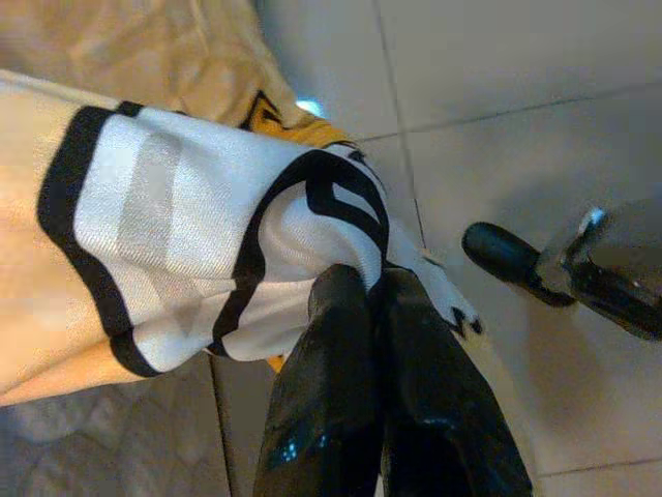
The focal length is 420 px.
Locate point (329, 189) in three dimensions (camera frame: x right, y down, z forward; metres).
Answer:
(-0.001, -0.014, 0.100)

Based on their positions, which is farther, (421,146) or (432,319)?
(421,146)

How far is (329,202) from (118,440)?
0.777 ft

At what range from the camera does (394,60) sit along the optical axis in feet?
2.249

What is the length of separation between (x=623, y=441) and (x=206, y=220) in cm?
76.6

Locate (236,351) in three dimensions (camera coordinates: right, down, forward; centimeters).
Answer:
(-2.9, 2.9, 12.3)

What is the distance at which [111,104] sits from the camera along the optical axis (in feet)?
0.304

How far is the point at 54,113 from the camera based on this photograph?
0.292ft

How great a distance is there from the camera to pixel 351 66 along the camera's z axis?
0.689 metres

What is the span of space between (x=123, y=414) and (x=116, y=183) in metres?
0.226

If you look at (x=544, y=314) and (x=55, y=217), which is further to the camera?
(x=544, y=314)

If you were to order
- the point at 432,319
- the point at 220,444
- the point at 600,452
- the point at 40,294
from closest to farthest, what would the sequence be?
the point at 432,319
the point at 40,294
the point at 220,444
the point at 600,452

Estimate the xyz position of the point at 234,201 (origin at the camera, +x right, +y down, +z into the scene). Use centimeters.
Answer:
(-2.1, -1.0, 8.9)

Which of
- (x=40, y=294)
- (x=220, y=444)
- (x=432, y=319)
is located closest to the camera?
(x=432, y=319)

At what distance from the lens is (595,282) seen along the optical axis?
35.3cm

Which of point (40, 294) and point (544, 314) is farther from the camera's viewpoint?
point (544, 314)

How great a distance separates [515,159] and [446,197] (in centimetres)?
12.2

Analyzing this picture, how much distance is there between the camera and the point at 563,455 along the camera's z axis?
63.3 centimetres

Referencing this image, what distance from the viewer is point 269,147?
0.307 feet

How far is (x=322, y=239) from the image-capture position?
3.69 inches

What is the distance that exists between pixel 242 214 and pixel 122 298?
1.49 inches

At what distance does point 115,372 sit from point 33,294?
0.029 metres

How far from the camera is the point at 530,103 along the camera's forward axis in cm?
66.6
